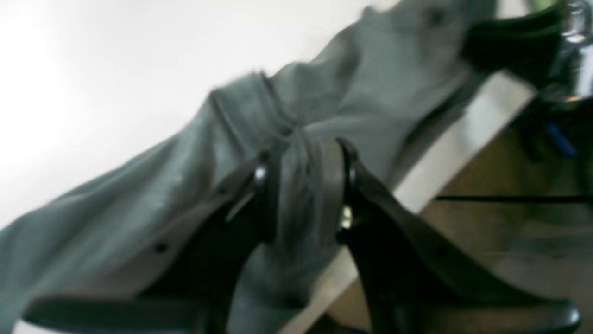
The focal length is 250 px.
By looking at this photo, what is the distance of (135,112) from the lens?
0.14 metres

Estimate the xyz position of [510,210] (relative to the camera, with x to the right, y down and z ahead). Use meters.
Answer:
(1.173, 0.231, 1.401)

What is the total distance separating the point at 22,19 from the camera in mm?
123

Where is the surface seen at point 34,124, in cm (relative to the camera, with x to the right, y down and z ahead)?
(-13.6, -2.3, 12.6)

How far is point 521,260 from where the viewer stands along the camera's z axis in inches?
51.60

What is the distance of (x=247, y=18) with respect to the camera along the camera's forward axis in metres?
0.17

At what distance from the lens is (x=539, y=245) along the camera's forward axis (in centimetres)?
130.9

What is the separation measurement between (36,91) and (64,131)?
0.02m

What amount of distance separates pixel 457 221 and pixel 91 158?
1.47 metres

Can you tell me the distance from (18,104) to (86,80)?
3.2 cm

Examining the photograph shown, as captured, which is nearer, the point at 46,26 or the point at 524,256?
the point at 46,26

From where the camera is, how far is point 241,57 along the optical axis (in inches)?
6.54

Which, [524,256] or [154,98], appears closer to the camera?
[154,98]

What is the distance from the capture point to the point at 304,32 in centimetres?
18.1

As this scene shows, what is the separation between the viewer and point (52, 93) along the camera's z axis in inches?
5.08

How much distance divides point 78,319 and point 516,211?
6.188 feet

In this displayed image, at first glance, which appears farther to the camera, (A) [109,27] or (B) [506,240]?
(B) [506,240]
